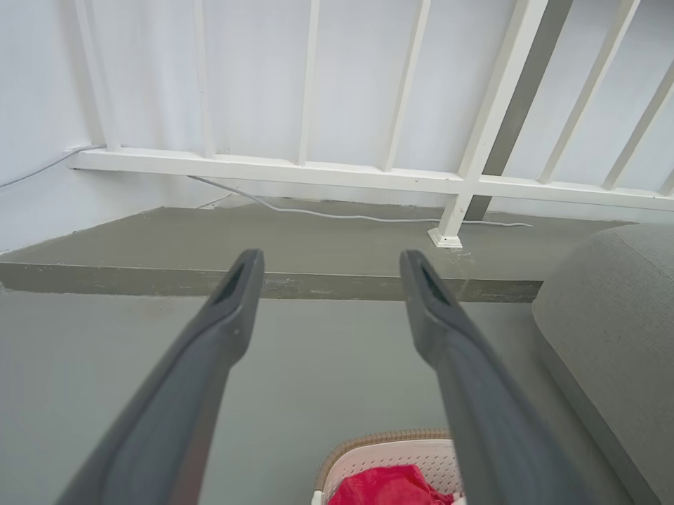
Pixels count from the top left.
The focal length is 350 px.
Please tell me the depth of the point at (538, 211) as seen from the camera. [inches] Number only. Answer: 44.7
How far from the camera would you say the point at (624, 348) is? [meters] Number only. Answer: 0.498
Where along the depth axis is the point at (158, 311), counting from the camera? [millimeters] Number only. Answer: 691
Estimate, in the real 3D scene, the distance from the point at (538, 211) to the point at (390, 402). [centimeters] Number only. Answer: 86.6
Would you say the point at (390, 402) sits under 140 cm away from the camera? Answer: yep
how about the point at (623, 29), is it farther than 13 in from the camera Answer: yep
